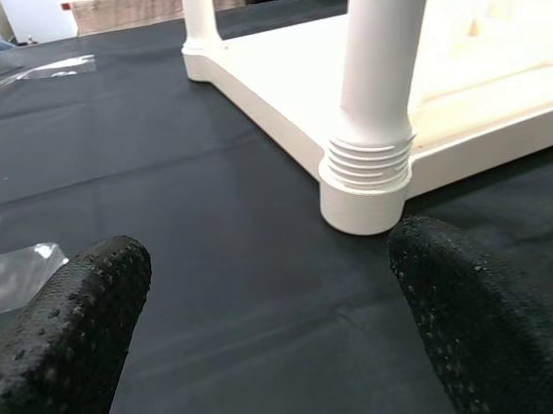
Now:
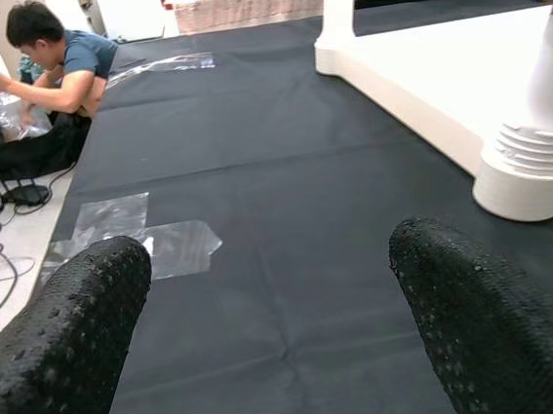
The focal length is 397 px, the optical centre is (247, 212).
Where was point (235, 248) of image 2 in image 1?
hidden
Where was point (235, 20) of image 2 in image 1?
[139, 19]
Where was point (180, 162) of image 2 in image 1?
[43, 179]
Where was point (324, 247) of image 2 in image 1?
[174, 259]
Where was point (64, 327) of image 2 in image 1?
on the gripper
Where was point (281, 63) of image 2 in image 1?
[166, 64]
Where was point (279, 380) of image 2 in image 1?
hidden
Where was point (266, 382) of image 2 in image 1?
hidden
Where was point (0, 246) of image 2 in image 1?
out of view
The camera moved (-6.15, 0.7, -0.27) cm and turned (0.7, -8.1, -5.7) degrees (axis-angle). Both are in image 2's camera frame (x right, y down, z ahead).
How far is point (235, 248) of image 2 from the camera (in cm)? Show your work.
Match in image 1: hidden, so can't triangulate
Depth ≈ 25.6 cm
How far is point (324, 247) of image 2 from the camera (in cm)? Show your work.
Match in image 1: (174, 259)
Lens distortion: small
Corrected for the turn = (174, 259) rotated by (-0.7, 8.1, 5.7) degrees = (226, 258)
Shift in x = 226 - 324 = -98 px
Pixels from centre = 226 - 247 = -21 px
Depth = (focal length × move right - pixels from centre × move ahead) / shift = (397 × (-6.15) - (-21) × (-0.27)) / (-98) = (-2441.55 - 5.67) / (-98) = -2447.22 / (-98) = 25.0 cm
